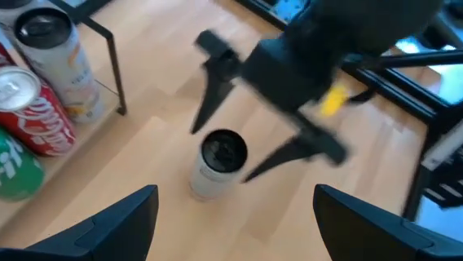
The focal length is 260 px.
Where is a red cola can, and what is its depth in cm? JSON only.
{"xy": [19, 98], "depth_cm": 26.3}
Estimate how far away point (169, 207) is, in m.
0.414
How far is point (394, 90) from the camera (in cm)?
58.1
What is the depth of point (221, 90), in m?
0.276
